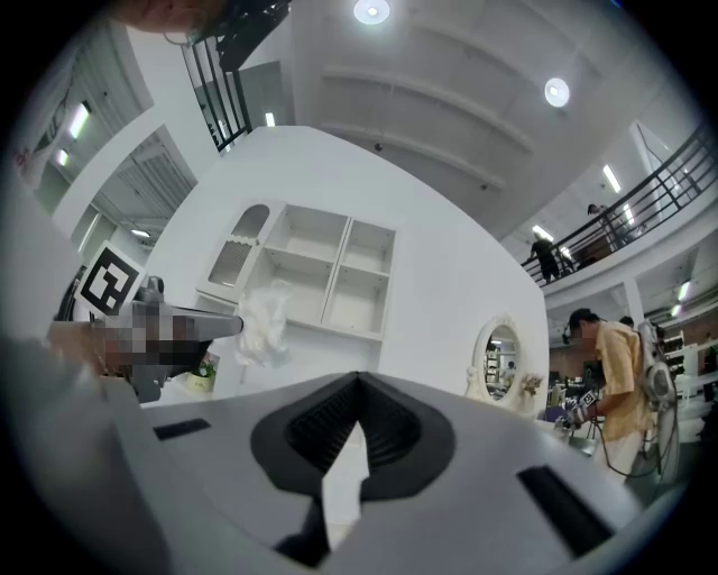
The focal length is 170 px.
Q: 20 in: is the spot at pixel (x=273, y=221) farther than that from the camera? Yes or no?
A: yes
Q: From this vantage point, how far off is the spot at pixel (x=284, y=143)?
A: about 1.443 m
